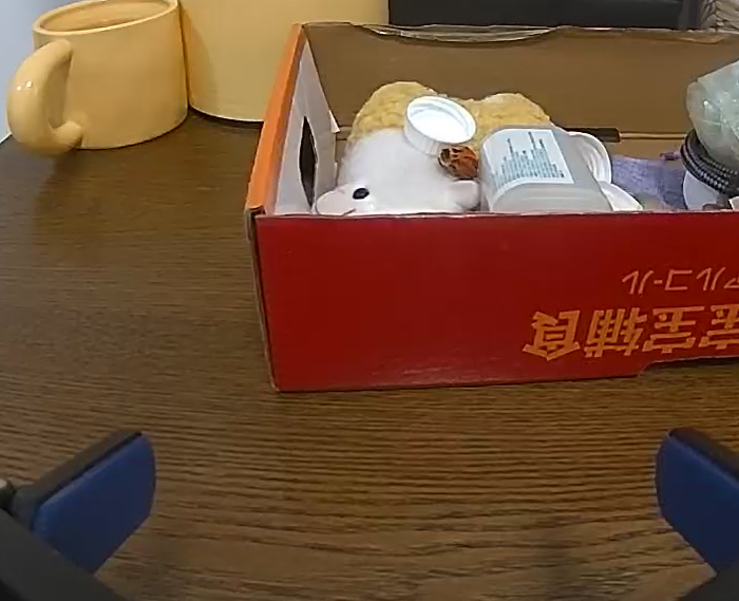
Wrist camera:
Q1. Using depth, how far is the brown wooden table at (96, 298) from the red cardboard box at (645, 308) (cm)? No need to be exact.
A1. The direct distance between the brown wooden table at (96, 298) and the red cardboard box at (645, 308) works out to 22 centimetres.

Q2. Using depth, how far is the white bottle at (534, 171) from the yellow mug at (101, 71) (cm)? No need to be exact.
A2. The direct distance between the white bottle at (534, 171) and the yellow mug at (101, 71) works out to 29 centimetres.

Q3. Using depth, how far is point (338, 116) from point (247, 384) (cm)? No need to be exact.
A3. The direct distance between point (338, 116) and point (247, 384) works out to 22 centimetres.

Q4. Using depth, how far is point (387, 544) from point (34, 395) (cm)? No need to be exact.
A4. The direct distance between point (387, 544) and point (34, 395) works out to 14 centimetres.

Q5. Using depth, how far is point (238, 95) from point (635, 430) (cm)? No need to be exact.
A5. The direct distance between point (238, 95) and point (635, 430) works out to 33 centimetres.

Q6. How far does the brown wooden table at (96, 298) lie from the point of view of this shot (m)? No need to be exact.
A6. The estimated depth of the brown wooden table at (96, 298) from the camera is 0.33 metres.

